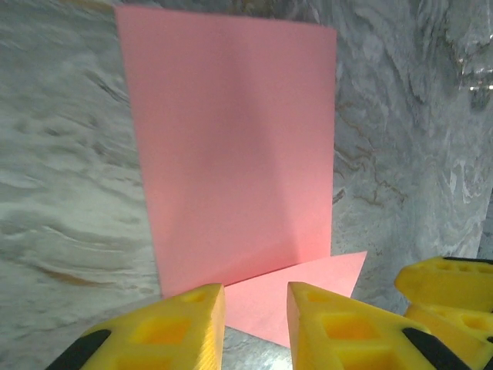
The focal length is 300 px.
In the gripper's frame, the paper near (232,92) sits relative to its pointing line, up or down, at 5 cm up.
Laterally, the paper near (232,92) lies away from the gripper tips by 1 cm to the left.
Along the gripper's pointing direction, the paper near (232,92) lies ahead of the fingertips by 5 cm.
